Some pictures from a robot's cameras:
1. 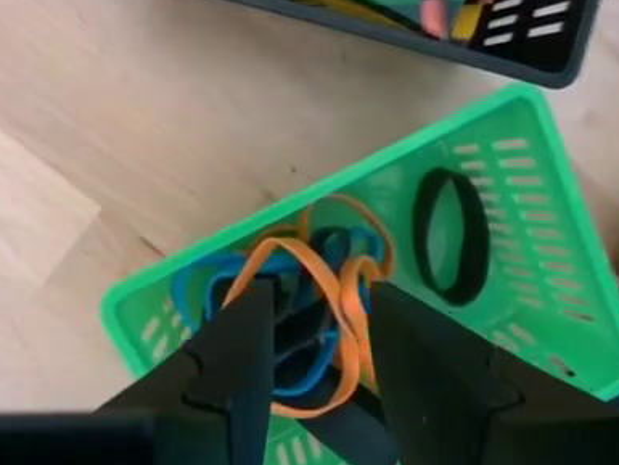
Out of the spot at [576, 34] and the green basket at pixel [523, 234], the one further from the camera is the green basket at pixel [523, 234].
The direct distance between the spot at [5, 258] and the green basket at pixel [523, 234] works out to 20.3 centimetres.
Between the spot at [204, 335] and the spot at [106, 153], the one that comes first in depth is the spot at [204, 335].
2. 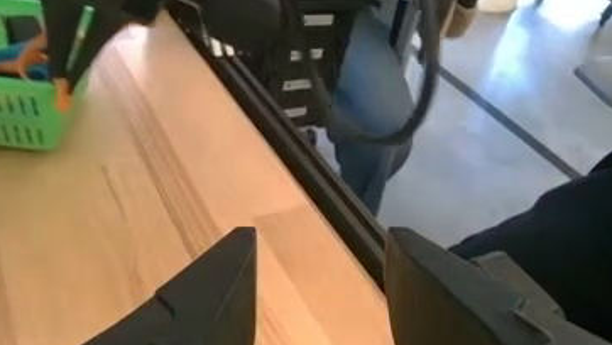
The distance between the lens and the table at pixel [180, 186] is 34.6 centimetres.
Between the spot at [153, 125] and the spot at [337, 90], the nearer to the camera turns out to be the spot at [153, 125].
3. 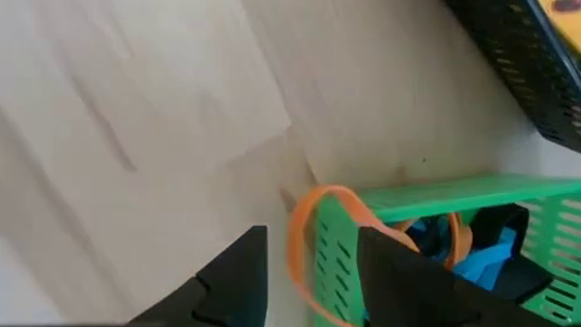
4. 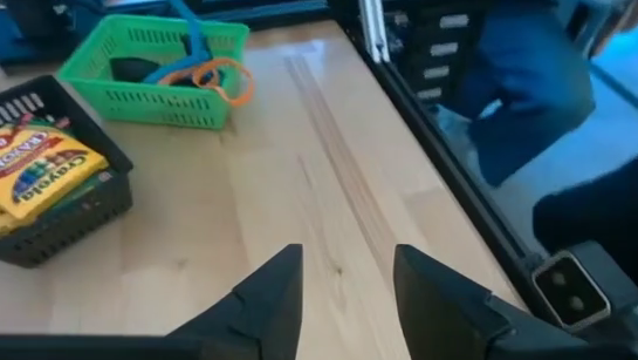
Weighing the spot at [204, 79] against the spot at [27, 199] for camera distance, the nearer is the spot at [27, 199].
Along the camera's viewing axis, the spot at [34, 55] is 41.5 centimetres out.
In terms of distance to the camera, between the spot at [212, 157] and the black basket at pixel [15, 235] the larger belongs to the spot at [212, 157].
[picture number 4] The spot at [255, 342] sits 5.5 centimetres from the camera.
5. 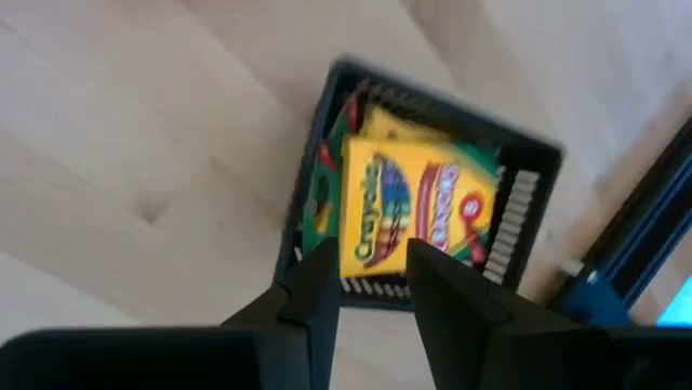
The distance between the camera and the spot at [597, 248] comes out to 32.6 centimetres.
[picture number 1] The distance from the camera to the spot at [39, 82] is 19.1 centimetres.
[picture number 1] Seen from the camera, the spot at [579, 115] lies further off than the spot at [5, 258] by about 3.1 centimetres.
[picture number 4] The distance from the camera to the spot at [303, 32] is 50.4 centimetres.
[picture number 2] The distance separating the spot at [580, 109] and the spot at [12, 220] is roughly 260.3 centimetres.
